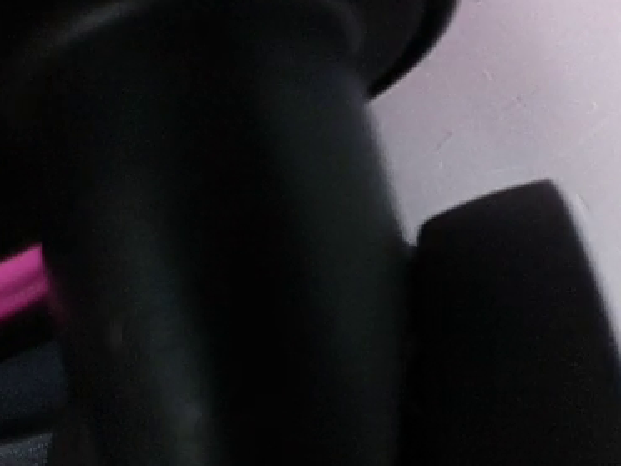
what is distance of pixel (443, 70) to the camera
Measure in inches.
About 8.4 inches from the camera.
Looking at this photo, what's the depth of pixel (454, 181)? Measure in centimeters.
Approximately 22.7 centimeters.
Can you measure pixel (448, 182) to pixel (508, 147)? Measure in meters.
Approximately 0.034 meters.
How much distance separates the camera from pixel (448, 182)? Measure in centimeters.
23.0 centimeters, roughly.
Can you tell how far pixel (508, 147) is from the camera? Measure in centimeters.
Somewhere near 20.2 centimeters.
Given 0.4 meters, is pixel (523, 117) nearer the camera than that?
Yes
